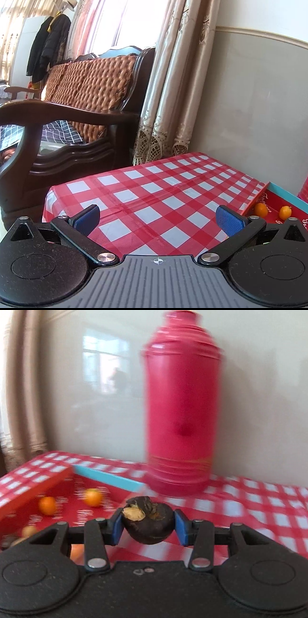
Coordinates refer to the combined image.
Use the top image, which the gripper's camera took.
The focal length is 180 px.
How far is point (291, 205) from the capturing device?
312mm

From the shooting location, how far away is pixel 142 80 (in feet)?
2.340

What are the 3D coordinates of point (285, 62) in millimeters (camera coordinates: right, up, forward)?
(460, 334, 432)

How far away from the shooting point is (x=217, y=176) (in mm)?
469

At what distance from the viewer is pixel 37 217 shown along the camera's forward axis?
53.3 cm

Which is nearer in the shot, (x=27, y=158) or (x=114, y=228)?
(x=114, y=228)

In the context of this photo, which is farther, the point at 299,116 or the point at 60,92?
the point at 60,92

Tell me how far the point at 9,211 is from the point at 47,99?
128.7 cm

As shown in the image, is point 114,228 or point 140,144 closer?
point 114,228

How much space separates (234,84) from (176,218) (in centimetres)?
55.1

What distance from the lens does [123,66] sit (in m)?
0.762

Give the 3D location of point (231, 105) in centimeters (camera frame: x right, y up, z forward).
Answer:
(28.6, 18.3, 59.9)

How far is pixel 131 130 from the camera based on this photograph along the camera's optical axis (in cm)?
73.3

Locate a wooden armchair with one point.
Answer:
[63, 123]

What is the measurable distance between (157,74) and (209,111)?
0.248 meters

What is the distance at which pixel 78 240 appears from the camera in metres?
0.070

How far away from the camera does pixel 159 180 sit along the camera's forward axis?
370mm

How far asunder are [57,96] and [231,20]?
1.288m
